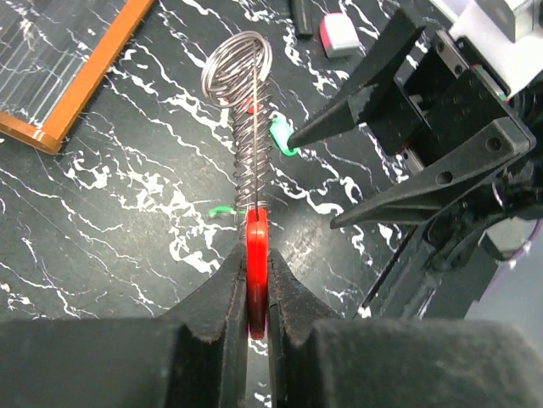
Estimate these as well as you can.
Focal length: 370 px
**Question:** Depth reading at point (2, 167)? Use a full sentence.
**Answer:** The photo places point (2, 167) at a depth of 14.0in.

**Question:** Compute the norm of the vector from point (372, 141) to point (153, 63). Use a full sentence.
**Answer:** The actual distance between point (372, 141) and point (153, 63) is close to 11.4in.

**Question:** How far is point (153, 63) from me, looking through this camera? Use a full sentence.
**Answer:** The camera is separated from point (153, 63) by 16.7in.

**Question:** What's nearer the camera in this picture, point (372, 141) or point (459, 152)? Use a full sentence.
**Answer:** Of point (372, 141) and point (459, 152), nearest the camera position is point (459, 152).

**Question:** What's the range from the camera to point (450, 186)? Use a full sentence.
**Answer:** In this image, the depth of point (450, 186) is roughly 9.4in.

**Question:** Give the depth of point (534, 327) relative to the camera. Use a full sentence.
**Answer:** The z-distance from the camera to point (534, 327) is 19.8in.

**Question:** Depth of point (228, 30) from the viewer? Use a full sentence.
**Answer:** In camera coordinates, point (228, 30) has a depth of 18.1in.

